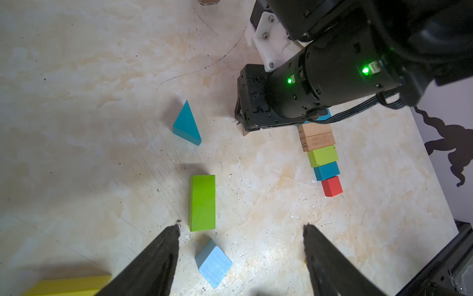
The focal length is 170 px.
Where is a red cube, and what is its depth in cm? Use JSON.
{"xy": [331, 186], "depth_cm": 30.3}
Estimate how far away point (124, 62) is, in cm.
23.0
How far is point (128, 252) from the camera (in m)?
0.19
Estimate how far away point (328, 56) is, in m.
0.12
